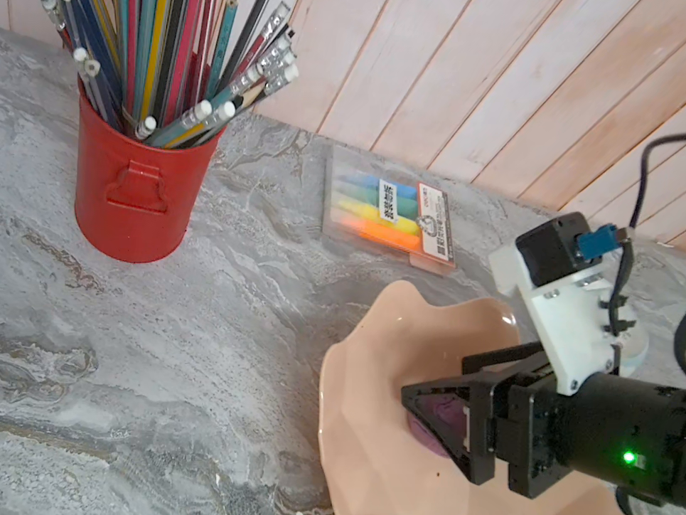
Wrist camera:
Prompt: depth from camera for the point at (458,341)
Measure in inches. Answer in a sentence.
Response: Relative to the camera, the point at (458,341) sits at a depth of 16.6 inches.

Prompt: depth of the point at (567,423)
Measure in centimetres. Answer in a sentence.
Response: Looking through the camera, the point at (567,423) is about 30.9 centimetres away.

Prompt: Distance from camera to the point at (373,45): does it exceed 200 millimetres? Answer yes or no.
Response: yes

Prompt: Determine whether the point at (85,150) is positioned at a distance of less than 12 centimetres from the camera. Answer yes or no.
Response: no

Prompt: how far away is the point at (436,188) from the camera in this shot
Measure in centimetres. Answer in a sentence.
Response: The camera sees the point at (436,188) at a depth of 59.3 centimetres.

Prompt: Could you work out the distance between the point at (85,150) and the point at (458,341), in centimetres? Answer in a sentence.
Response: The vector from the point at (85,150) to the point at (458,341) has a length of 31.5 centimetres.

